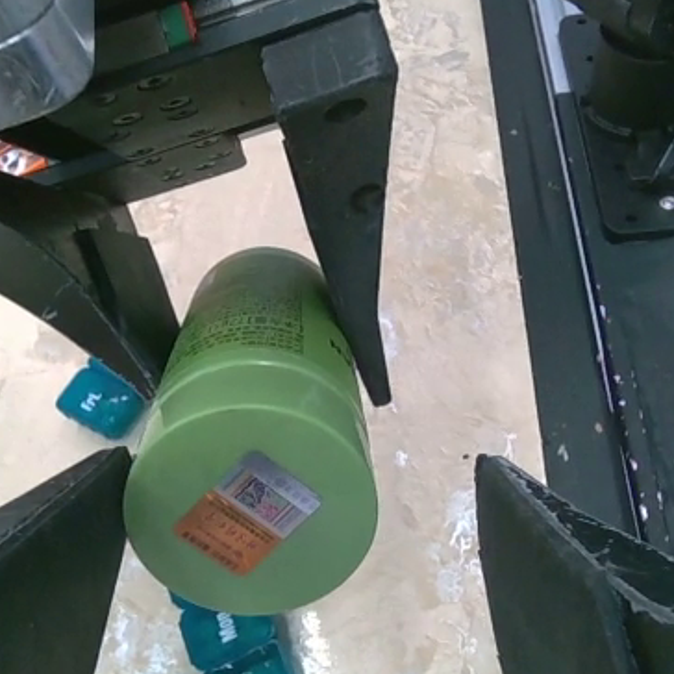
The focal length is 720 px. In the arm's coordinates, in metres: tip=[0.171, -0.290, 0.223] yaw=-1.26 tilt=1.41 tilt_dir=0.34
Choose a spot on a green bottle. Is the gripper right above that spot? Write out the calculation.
Green bottle: pixel (249, 499)
Spot straight below the gripper: (301, 474)
Error right in the picture ≈ -0.009 m
Error up in the picture ≈ -0.008 m
Picture right, in the arm's axes = (cos(yaw), sin(yaw)) = (cos(-1.26), sin(-1.26)) = (0.306, -0.952)
Picture up, in the arm's axes = (-sin(yaw), cos(yaw)) = (0.952, 0.306)
Move = error right × picture right + error up × picture up = -0.009 × (0.306, -0.952) + (-0.008) × (0.952, 0.306) = (-0.010, 0.006) m
New position = tip + move = (0.171, -0.290) + (-0.010, 0.006) = (0.161, -0.284) m
Distance to move = √((-0.010)² + 0.006²) = 0.012 m
Lined up (within 0.02 m)? 0.012 < 0.02, so yes
